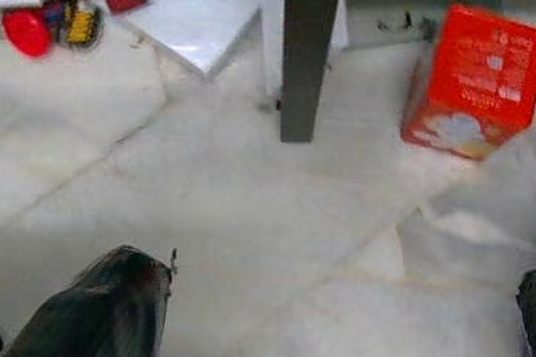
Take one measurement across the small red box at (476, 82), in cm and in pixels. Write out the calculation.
Physical size ≈ 16.0 cm
Opposite edges: (458, 153), (494, 15)
Size in the image = √((494 − 458)² + (153 − 15)²) = 143 px
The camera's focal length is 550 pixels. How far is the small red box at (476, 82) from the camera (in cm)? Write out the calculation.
Depth = focal length × physical size ÷ size in the image = 550 × 16.0 ÷ 143 = 61.5 cm
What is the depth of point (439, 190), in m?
0.682
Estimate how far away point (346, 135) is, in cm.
67.6
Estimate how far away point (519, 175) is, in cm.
68.9
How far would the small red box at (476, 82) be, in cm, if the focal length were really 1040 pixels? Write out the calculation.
Depth = focal length × physical size ÷ size in the image = 1040 × 16.0 ÷ 143 = 116.4 cm
